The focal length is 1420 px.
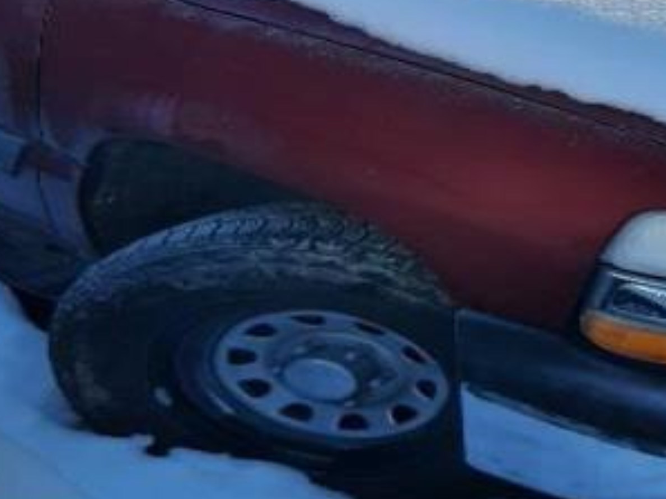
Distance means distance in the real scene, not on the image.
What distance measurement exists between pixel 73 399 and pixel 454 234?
1.02 metres

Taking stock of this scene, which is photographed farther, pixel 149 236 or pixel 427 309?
pixel 149 236

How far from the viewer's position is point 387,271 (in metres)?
2.46

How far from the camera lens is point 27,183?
3225 mm

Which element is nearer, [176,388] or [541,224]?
[541,224]

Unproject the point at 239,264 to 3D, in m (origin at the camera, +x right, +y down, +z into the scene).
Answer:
(-0.17, 0.03, 2.59)

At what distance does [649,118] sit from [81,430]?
1401 mm

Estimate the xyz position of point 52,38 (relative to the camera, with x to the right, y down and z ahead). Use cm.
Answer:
(-58, -44, 302)

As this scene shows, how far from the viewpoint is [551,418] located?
2233mm

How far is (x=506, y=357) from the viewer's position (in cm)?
227

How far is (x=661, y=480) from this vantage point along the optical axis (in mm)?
2164

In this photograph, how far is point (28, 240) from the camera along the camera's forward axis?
347 centimetres

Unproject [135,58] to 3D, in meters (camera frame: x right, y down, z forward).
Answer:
(-0.38, -0.37, 2.79)

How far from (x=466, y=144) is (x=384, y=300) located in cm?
34

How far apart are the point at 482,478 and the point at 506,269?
1.28ft

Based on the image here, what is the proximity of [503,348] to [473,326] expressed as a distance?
74 millimetres

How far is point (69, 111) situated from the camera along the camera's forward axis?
3.00 meters

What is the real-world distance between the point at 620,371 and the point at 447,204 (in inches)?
15.5

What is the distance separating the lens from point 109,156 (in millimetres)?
2980

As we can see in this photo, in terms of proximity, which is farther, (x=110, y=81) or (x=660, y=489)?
(x=110, y=81)

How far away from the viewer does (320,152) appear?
2475 mm
